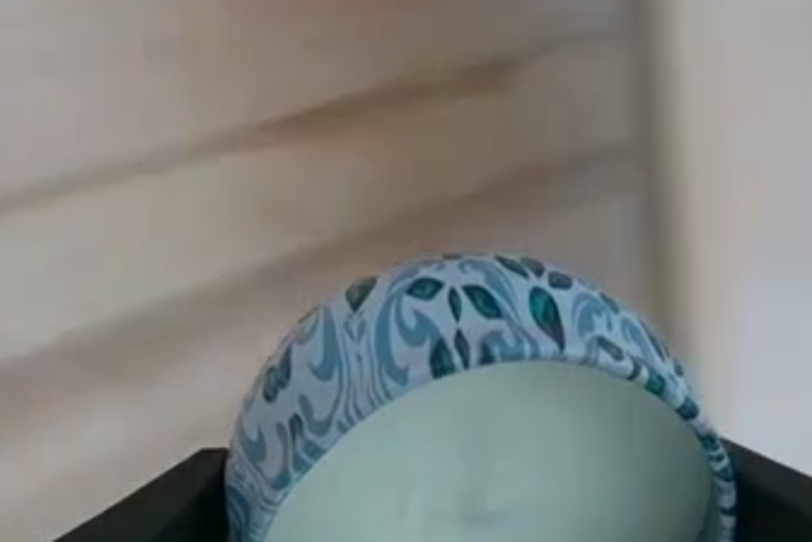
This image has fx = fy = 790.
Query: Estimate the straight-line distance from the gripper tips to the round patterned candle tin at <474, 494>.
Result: 1.8 centimetres.
